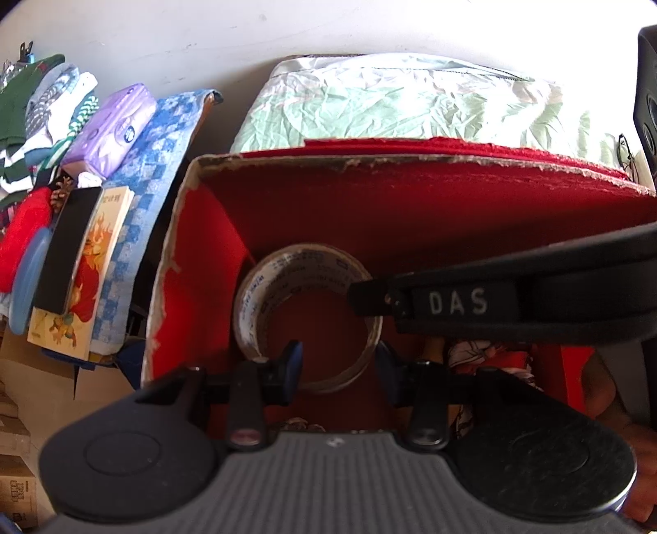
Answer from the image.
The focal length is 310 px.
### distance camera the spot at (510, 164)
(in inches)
about 4.5 inches

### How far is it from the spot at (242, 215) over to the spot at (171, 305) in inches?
about 2.8 inches

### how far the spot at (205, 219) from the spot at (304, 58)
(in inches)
about 15.4 inches

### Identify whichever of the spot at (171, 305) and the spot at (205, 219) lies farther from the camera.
the spot at (205, 219)

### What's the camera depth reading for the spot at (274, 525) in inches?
about 1.4 inches

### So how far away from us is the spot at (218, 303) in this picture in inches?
about 5.6 inches

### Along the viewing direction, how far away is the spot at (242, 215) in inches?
about 6.1 inches

